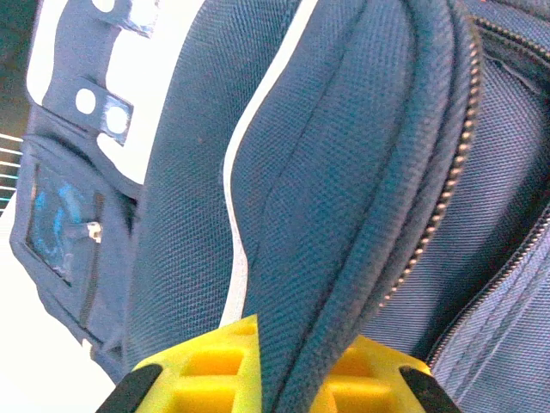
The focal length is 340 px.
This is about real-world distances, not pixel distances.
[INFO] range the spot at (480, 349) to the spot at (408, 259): 8.9cm
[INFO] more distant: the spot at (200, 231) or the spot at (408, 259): The spot at (200, 231)
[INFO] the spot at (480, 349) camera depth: 12.1cm
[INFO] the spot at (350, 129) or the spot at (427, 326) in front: The spot at (350, 129)
